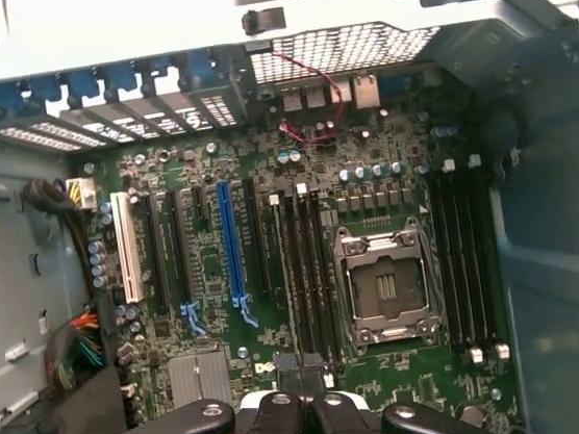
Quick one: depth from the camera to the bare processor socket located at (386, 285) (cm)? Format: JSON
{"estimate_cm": 33.0}
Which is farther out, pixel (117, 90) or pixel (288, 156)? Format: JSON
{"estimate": "pixel (288, 156)"}
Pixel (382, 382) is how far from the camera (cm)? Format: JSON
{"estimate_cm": 33.4}
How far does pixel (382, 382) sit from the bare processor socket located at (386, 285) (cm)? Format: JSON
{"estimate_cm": 7.9}
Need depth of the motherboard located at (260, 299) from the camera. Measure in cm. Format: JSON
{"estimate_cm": 33.1}
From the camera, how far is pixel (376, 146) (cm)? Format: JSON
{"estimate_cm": 33.0}
